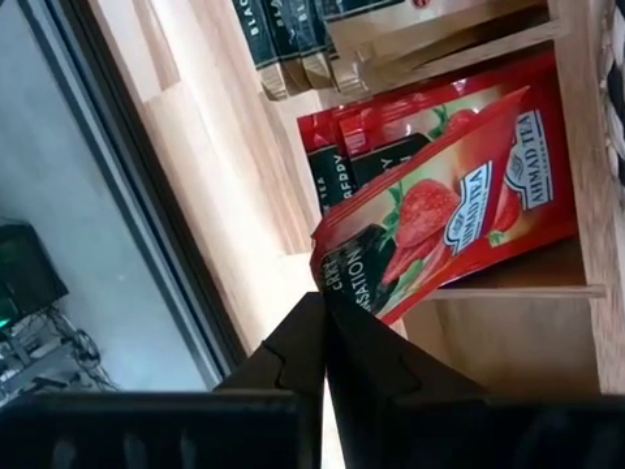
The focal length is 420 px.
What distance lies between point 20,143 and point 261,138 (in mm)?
2104

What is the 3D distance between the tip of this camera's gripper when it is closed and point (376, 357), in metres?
0.040

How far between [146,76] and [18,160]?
2103 mm

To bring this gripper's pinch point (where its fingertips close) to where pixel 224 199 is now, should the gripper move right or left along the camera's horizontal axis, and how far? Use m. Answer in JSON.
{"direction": "left", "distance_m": 0.058}

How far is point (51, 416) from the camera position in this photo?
33 millimetres

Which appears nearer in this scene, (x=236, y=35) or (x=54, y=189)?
(x=236, y=35)

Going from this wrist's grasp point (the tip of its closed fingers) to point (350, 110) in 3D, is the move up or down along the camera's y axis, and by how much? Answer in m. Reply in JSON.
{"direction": "up", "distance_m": 0.057}

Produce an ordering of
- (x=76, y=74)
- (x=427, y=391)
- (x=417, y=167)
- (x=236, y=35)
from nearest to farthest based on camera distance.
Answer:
(x=427, y=391) → (x=417, y=167) → (x=236, y=35) → (x=76, y=74)

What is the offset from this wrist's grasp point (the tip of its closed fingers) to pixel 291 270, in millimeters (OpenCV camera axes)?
(-17, 1, 143)

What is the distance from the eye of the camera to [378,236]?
0.112 metres

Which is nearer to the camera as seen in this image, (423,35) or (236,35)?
(423,35)

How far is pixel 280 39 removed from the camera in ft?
0.399

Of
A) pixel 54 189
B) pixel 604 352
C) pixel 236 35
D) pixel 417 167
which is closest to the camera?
pixel 417 167

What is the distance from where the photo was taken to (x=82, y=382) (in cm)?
252.9

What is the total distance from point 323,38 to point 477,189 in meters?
0.063

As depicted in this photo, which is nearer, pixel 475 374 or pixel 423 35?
pixel 423 35

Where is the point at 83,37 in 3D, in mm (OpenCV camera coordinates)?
(-137, -119, 245)

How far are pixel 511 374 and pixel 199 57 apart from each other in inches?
8.71

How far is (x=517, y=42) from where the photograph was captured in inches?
4.55

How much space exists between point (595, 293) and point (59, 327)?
9.225ft

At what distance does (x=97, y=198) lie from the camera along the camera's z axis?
172.2 centimetres

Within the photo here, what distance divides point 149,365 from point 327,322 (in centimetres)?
231.3

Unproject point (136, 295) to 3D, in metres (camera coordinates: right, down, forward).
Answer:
(-0.819, 0.281, 1.902)

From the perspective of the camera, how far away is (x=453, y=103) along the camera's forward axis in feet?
0.417

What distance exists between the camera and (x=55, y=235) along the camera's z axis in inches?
79.46

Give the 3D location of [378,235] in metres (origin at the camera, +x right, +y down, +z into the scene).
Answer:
(0.017, 0.000, 0.112)

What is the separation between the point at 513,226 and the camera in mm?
141
